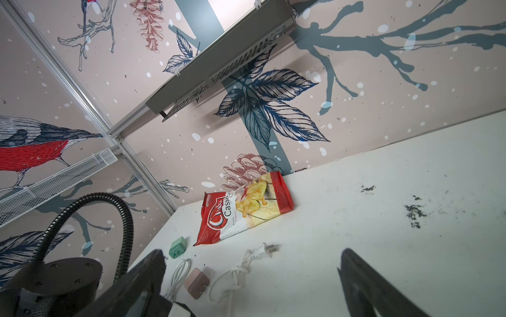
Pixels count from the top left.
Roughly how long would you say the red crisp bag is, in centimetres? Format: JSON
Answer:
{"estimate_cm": 26.0}
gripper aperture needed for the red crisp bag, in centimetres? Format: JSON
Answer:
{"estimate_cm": 11.5}
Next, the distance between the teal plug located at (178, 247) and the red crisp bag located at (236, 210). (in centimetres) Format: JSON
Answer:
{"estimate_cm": 20.8}
